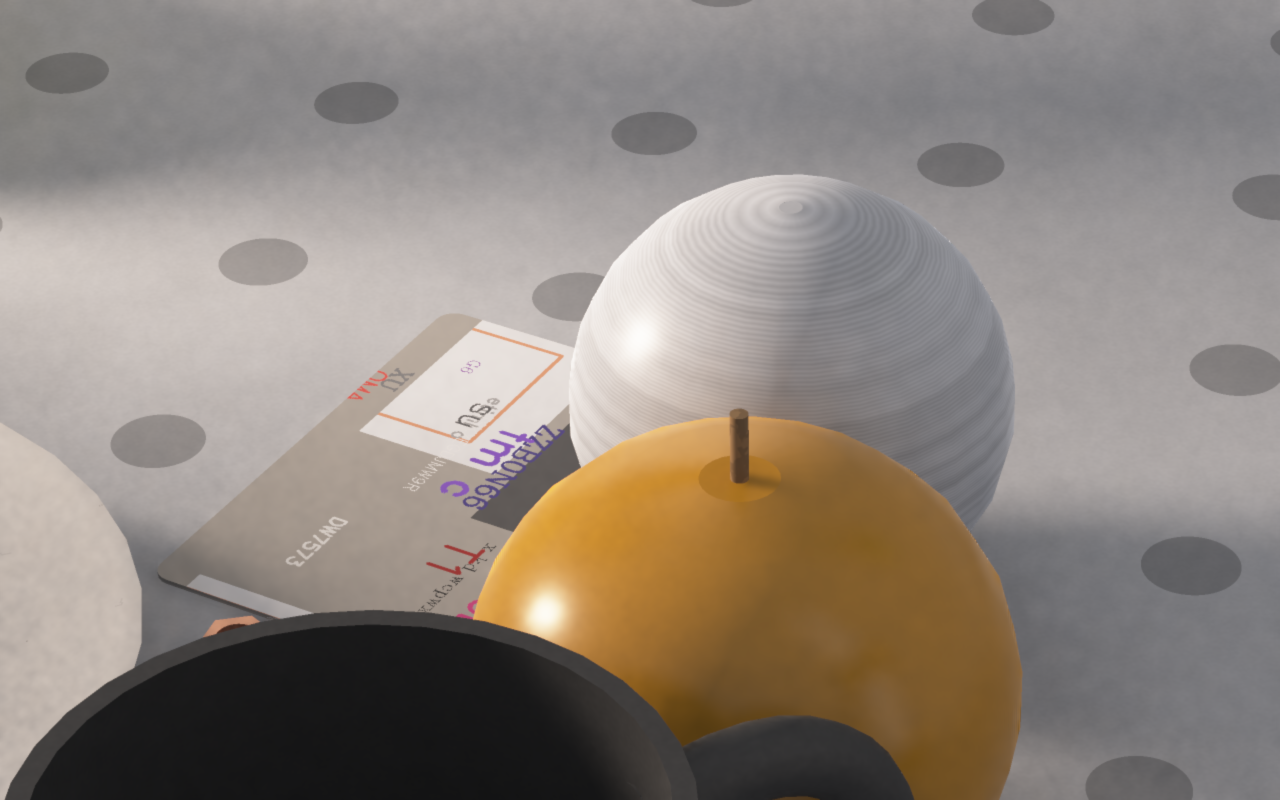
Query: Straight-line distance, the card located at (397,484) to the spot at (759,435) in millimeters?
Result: 123
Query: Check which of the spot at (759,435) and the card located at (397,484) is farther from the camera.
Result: card located at (397,484)
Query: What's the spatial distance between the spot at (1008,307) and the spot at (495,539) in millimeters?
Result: 107
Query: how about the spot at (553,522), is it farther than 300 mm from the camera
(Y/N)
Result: Y
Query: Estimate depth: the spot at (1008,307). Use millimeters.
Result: 736
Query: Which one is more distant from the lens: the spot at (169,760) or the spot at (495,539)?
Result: spot at (495,539)
